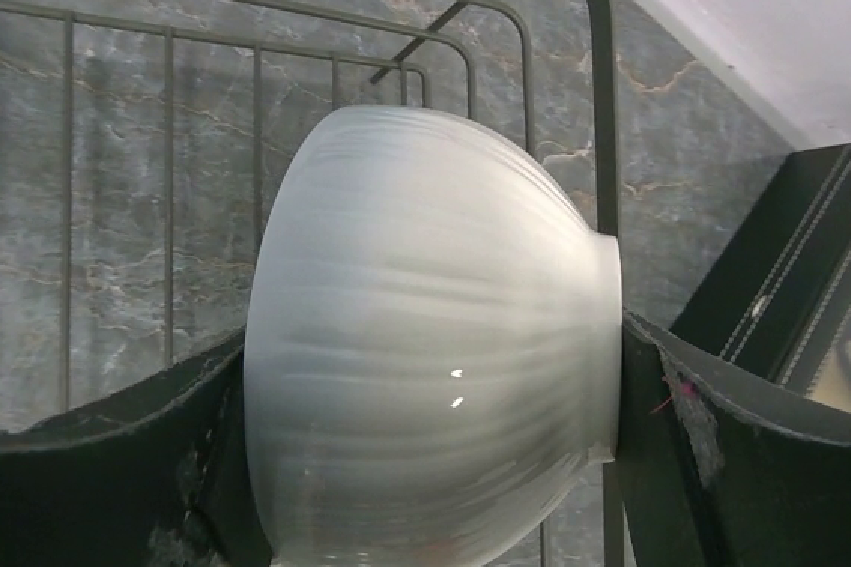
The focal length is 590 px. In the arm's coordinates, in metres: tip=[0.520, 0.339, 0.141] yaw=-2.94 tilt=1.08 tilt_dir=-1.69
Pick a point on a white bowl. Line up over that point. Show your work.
White bowl: at (430, 300)
Where the gripper would land: (451, 307)
Gap right in the image ≈ -0.028 m
Gap up in the image ≈ 0.002 m
Image right, in the arm's axes = (cos(yaw), sin(yaw)) = (cos(-2.94), sin(-2.94)) = (-0.980, -0.200)
Image up, in the arm's axes = (-sin(yaw), cos(yaw)) = (0.200, -0.980)
Move = gap right × image right + gap up × image up = -0.028 × (-0.980, -0.200) + 0.002 × (0.200, -0.980) = (0.028, 0.004) m
New position = tip + move = (0.520, 0.339) + (0.028, 0.004) = (0.548, 0.343) m
Length of the move = √(0.028² + 0.004²) = 0.028 m
Lined up already (within 0.02 m)? 0.028 ≥ 0.02, so no
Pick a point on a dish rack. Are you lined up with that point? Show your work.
Dish rack: at (600, 90)
Where the gripper would land: (451, 307)
Gap right in the image ≈ 0.058 m
Gap up in the image ≈ 0.069 m
Image right, in the arm's axes = (cos(yaw), sin(yaw)) = (cos(-2.94), sin(-2.94)) = (-0.980, -0.200)
Image up, in the arm's axes = (-sin(yaw), cos(yaw)) = (0.200, -0.980)
Move = gap right × image right + gap up × image up = 0.058 × (-0.980, -0.200) + 0.069 × (0.200, -0.980) = (-0.043, -0.079) m
New position = tip + move = (0.520, 0.339) + (-0.043, -0.079) = (0.477, 0.260) m
Length of the move = √((-0.043)² + (-0.079)²) = 0.090 m
Lined up (within 0.02 m)? 0.090 ≥ 0.02, so no
